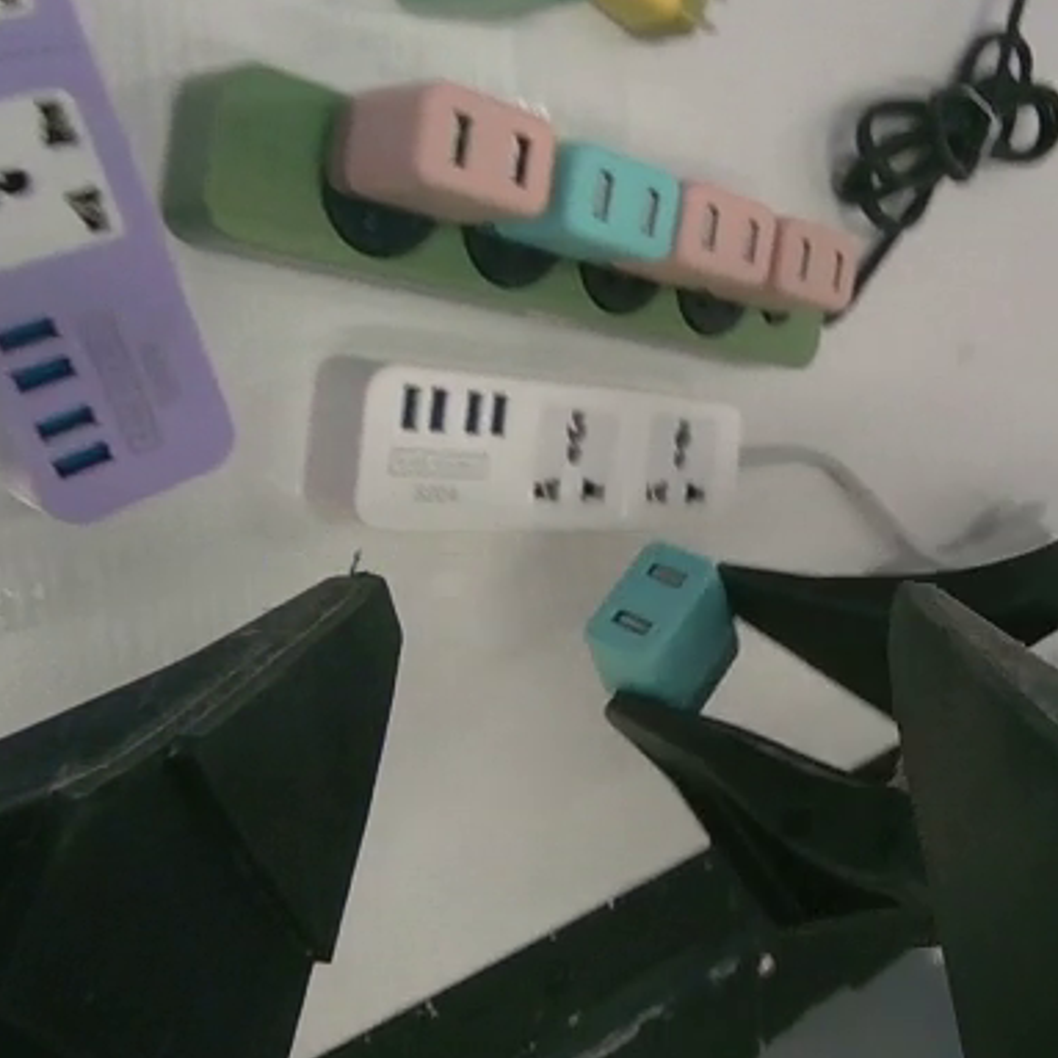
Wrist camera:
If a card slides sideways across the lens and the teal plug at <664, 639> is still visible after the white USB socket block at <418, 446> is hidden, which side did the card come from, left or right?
left
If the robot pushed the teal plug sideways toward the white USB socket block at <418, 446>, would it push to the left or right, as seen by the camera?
left
